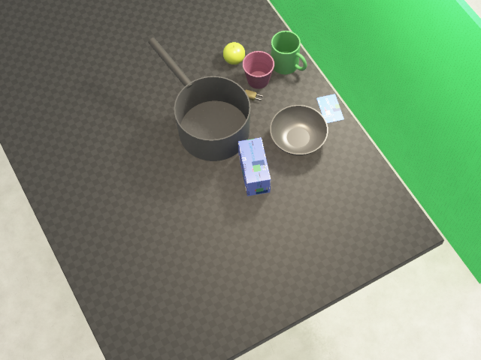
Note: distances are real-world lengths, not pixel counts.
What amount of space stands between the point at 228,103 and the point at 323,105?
263 millimetres

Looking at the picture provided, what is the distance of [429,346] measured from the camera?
2663 millimetres

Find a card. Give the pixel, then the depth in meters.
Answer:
[330,108], 2.238 meters

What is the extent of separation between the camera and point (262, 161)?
6.823 ft

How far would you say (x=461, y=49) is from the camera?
7.209 feet

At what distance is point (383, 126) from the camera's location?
2887mm

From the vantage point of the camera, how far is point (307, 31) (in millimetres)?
3134

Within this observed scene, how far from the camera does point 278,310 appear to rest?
1970 mm

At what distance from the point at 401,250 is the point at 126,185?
73.4cm

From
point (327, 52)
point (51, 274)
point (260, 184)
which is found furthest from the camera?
point (327, 52)

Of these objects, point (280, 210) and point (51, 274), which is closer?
point (280, 210)

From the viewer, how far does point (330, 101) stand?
224.9 centimetres

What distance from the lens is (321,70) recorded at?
3181 millimetres

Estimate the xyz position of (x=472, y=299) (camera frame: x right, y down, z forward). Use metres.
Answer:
(0.786, 0.406, 2.736)

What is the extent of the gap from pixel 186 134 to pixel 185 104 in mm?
139

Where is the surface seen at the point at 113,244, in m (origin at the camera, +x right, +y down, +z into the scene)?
(-0.325, 0.166, 2.057)

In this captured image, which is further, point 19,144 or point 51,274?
point 51,274

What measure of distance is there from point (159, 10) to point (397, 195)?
0.903 metres

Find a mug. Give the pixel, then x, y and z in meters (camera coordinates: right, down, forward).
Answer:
[286,46], at (0.132, -0.383, 2.302)
